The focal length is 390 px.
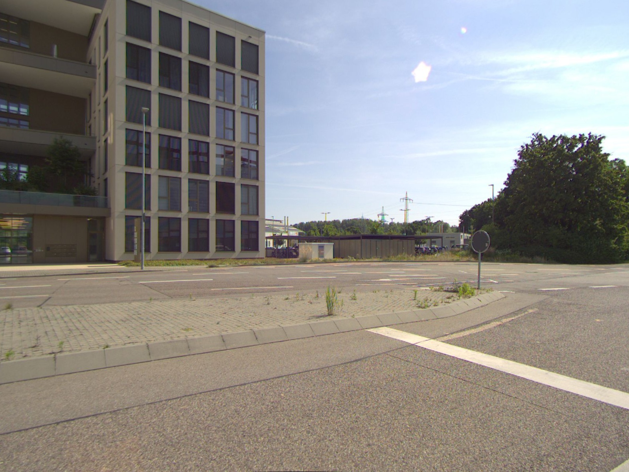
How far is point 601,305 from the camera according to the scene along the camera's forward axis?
8.52 meters

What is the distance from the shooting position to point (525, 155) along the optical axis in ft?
152

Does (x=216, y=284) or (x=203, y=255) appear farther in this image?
(x=203, y=255)

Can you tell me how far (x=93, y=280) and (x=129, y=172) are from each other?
2080 cm

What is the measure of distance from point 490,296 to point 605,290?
442cm

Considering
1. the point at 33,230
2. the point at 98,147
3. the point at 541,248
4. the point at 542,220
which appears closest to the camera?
the point at 33,230

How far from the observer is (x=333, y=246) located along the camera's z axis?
159 feet

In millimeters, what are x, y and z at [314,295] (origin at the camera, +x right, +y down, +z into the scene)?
(-22, 1272, 8645)

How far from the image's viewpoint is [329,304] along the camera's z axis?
23.6 feet

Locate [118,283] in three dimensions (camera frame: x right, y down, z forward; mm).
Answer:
(-6665, 1551, 12866)

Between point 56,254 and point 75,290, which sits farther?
point 56,254

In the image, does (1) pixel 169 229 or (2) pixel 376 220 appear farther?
(2) pixel 376 220

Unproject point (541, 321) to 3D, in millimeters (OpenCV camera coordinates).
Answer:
(4059, 1480, 7107)

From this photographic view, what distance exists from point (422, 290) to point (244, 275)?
8.97 meters

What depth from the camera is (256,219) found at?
3985cm

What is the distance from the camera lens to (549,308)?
853cm

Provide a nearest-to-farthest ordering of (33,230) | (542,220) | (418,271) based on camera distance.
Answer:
(418,271)
(33,230)
(542,220)

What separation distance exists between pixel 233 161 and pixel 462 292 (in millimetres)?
31796

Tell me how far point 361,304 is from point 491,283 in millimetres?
8155

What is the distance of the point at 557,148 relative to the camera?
44.5 metres

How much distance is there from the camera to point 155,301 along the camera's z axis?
7640mm

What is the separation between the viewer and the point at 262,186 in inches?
1579

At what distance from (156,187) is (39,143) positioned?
1452 centimetres
